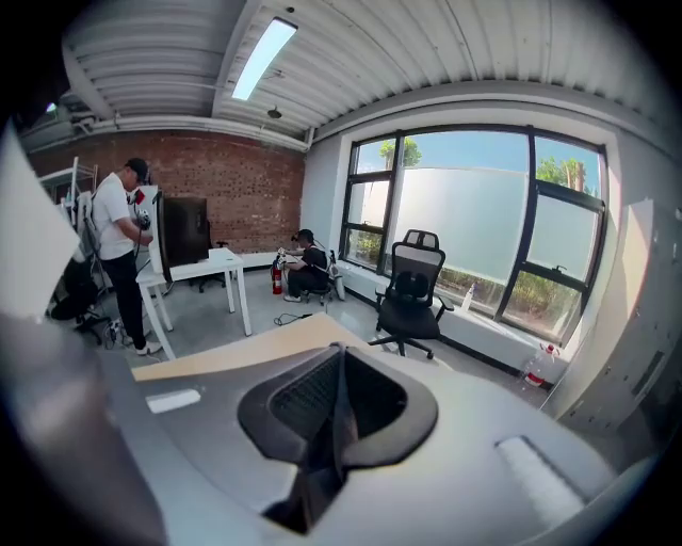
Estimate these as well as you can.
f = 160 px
the spot at 242,134 depth (from camera):
1.90 metres.
sensor-to-spot at 355,212 distance:
2.65 metres.
depth of the spot at 425,261:
1.44 metres.
real distance the spot at 355,212 to the spot at 437,333:
2.21 metres.
viewer distance to the spot at 464,358:
1.31 metres.
less depth (the spot at 465,362 vs the spot at 353,295):
The spot at 465,362.
